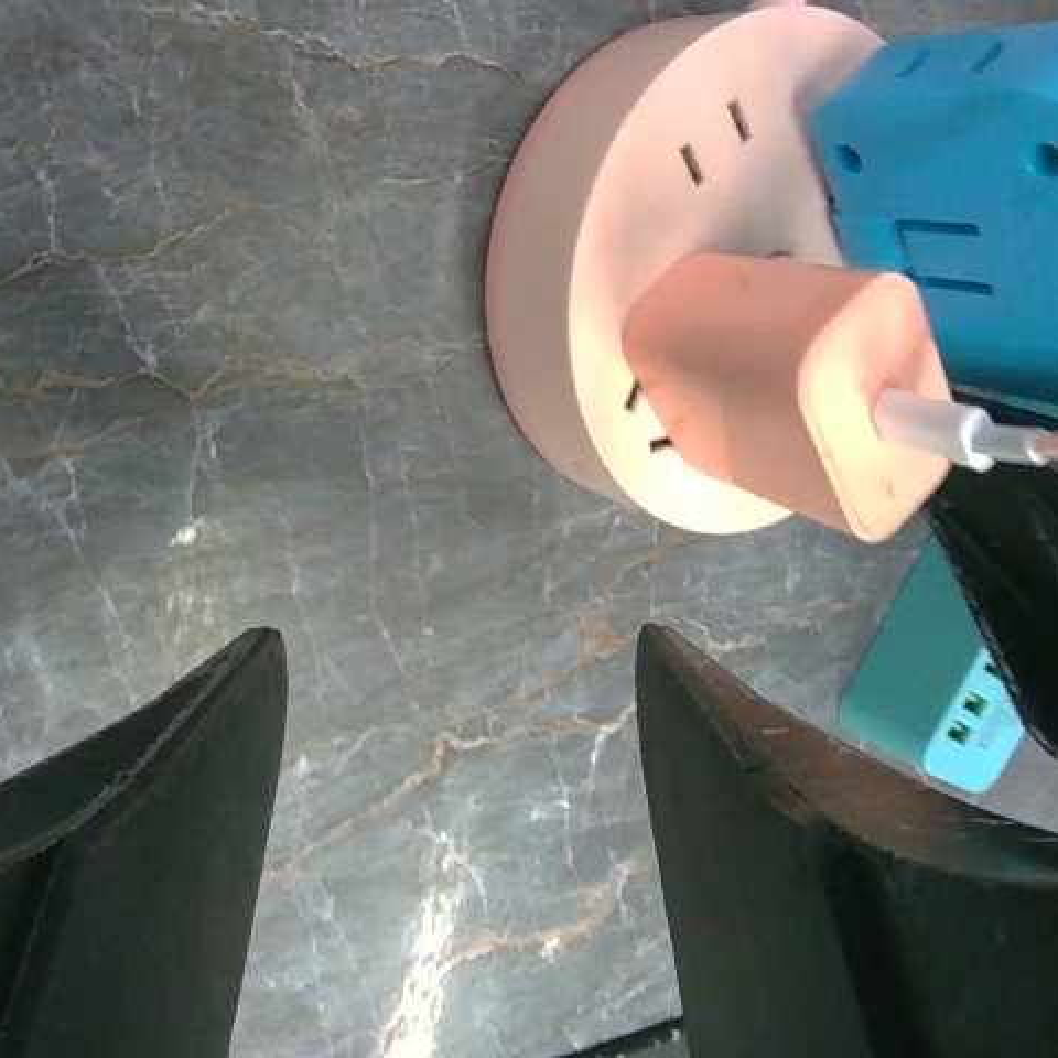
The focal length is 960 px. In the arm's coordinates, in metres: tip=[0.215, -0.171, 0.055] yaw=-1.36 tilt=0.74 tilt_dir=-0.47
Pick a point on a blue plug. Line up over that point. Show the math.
Blue plug: at (931, 710)
Spot straight below the gripper: (336, 558)
Offset right in the image ≈ 0.168 m
Offset up in the image ≈ -0.070 m
Image right, in the arm's axes = (cos(yaw), sin(yaw)) = (cos(-1.36), sin(-1.36)) = (0.209, -0.978)
Image up, in the arm's axes = (-sin(yaw), cos(yaw)) = (0.978, 0.209)
Move = offset right × image right + offset up × image up = 0.168 × (0.209, -0.978) + (-0.070) × (0.978, 0.209) = (-0.033, -0.179) m
New position = tip + move = (0.215, -0.171) + (-0.033, -0.179) = (0.182, -0.350) m
Length of the move = √((-0.033)² + (-0.179)²) = 0.182 m
Lined up before the move (within 0.02 m)? 0.182 ≥ 0.02, so no
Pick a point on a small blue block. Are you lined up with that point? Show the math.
Small blue block: at (1001, 133)
Spot straight below the gripper: (336, 558)
Offset right in the image ≈ 0.081 m
Offset up in the image ≈ 0.077 m
Image right, in the arm's axes = (cos(yaw), sin(yaw)) = (cos(-1.36), sin(-1.36)) = (0.209, -0.978)
Image up, in the arm's axes = (-sin(yaw), cos(yaw)) = (0.978, 0.209)
Move = offset right × image right + offset up × image up = 0.081 × (0.209, -0.978) + 0.077 × (0.978, 0.209) = (0.092, -0.063) m
New position = tip + move = (0.215, -0.171) + (0.092, -0.063) = (0.307, -0.234) m
Length of the move = √(0.092² + (-0.063)²) = 0.112 m
Lined up (within 0.02 m)? 0.112 ≥ 0.02, so no
